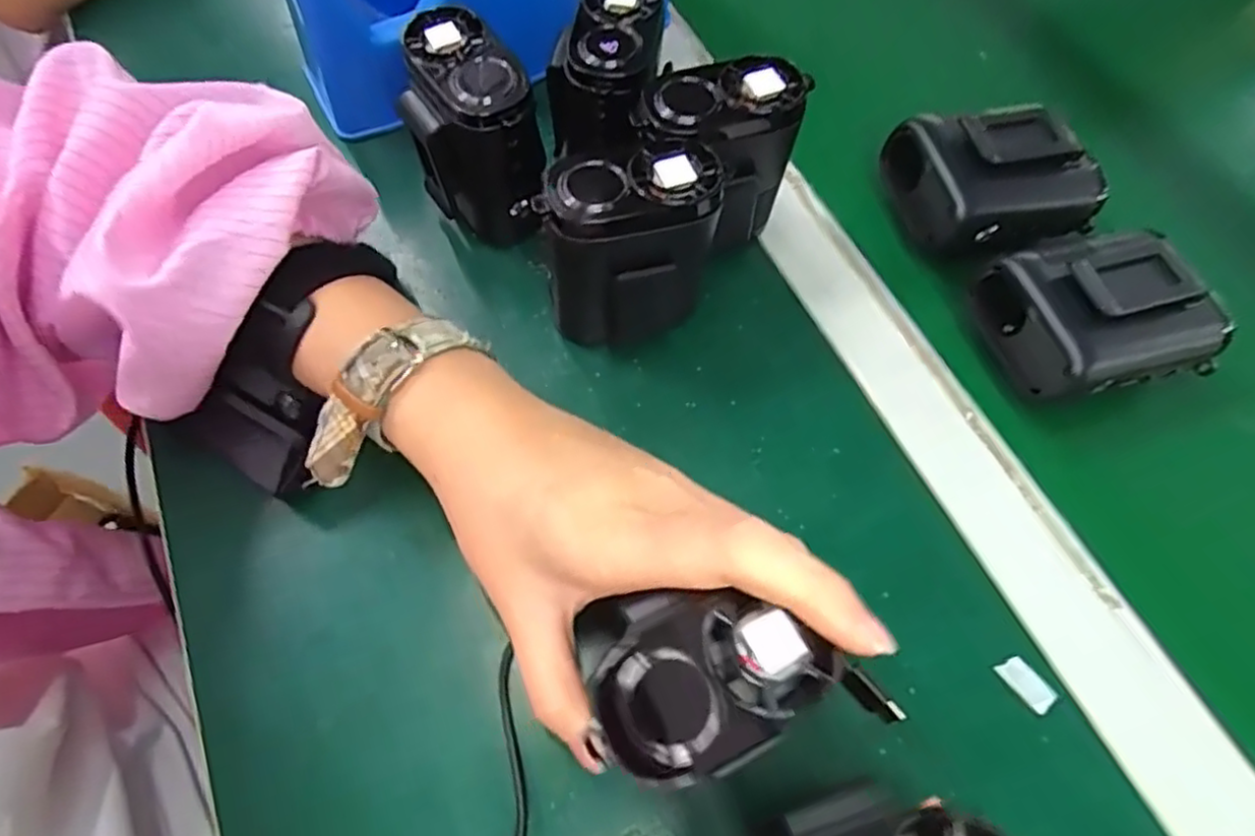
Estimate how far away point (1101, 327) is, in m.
0.274
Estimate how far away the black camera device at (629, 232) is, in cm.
28.8
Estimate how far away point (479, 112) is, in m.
0.287
